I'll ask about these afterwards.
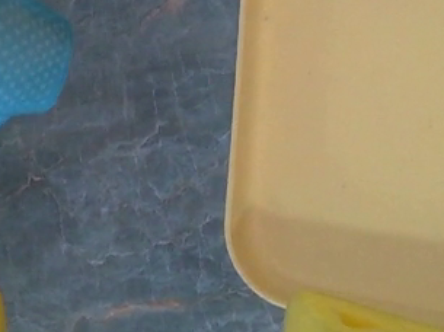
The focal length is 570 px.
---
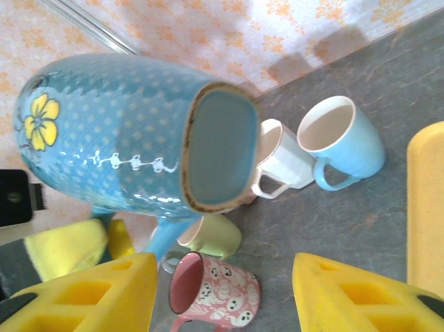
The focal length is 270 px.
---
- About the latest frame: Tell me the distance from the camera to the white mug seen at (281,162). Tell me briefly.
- About 15.6 inches from the camera.
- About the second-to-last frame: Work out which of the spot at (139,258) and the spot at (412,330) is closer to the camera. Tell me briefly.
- The nearer one is the spot at (412,330).
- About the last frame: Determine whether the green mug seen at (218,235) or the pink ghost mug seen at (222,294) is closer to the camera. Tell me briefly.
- The pink ghost mug, I think.
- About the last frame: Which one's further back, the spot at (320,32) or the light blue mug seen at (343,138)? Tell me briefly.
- The spot at (320,32) is further.
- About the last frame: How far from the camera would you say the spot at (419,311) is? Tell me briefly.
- The spot at (419,311) sits about 2.2 inches away.
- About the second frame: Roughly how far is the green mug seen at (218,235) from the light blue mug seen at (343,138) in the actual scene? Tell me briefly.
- Estimated: 10.7 inches.
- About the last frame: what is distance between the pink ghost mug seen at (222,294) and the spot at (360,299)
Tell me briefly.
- Looks like 13.1 inches.
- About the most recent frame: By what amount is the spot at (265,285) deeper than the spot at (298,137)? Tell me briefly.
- Roughly 2.2 inches farther from the camera.
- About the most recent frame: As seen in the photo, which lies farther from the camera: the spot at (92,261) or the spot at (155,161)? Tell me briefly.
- The more distant is the spot at (92,261).
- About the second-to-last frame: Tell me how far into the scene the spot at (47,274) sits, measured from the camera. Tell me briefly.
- Somewhere near 14.0 inches.
